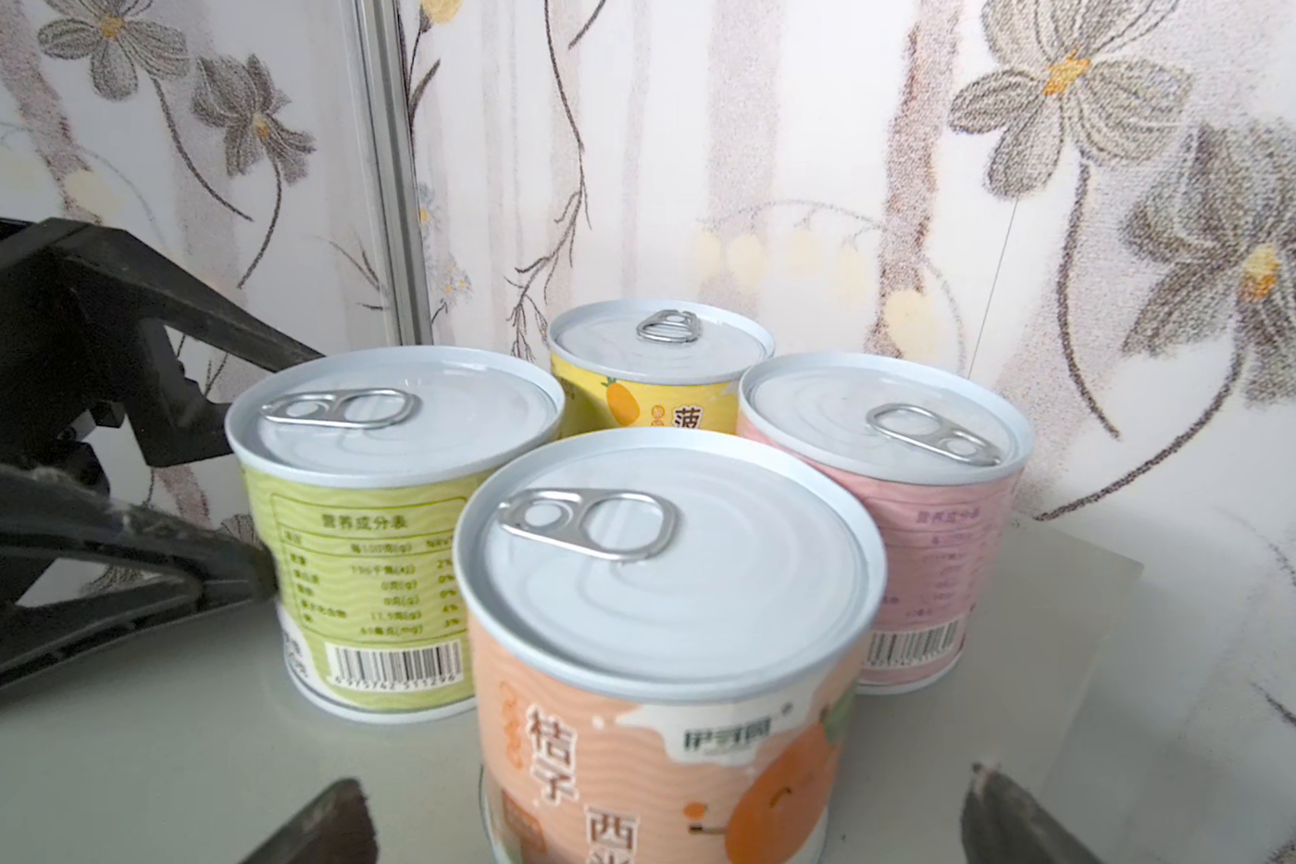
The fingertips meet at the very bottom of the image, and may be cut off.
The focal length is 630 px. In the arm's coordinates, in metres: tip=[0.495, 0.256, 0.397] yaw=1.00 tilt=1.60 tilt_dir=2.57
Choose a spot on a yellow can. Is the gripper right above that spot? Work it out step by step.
Yellow can: at (653, 361)
Going straight down, the gripper lands at: (660, 815)
Offset right in the image: about -0.004 m
Offset up in the image: about 0.123 m
Image right, in the arm's axes = (cos(yaw), sin(yaw)) = (cos(1.00), sin(1.00)) = (0.540, 0.841)
Image up, in the arm's axes = (-sin(yaw), cos(yaw)) = (-0.841, 0.540)
Move = offset right * image right + offset up * image up = -0.004 * (0.540, 0.841) + 0.123 * (-0.841, 0.540) = (-0.106, 0.063) m
Target = tip + move = (0.495, 0.256) + (-0.106, 0.063) = (0.389, 0.319) m
Distance to move = sqrt((-0.106)^2 + 0.063^2) = 0.123 m
Lined up (within 0.02 m)? 0.123 >= 0.02, so no
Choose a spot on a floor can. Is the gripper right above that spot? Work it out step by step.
Floor can: at (671, 569)
Going straight down, the gripper lands at: (660, 815)
Offset right in the image: about 0.000 m
Offset up in the image: about 0.024 m
Image right, in the arm's axes = (cos(yaw), sin(yaw)) = (cos(1.00), sin(1.00)) = (0.540, 0.841)
Image up, in the arm's axes = (-sin(yaw), cos(yaw)) = (-0.841, 0.540)
Move = offset right * image right + offset up * image up = 0.000 * (0.540, 0.841) + 0.024 * (-0.841, 0.540) = (-0.020, 0.013) m
Target = tip + move = (0.495, 0.256) + (-0.020, 0.013) = (0.475, 0.269) m
Distance to move = sqrt((-0.020)^2 + 0.013^2) = 0.024 m
Lined up (within 0.02 m)? 0.024 >= 0.02, so no
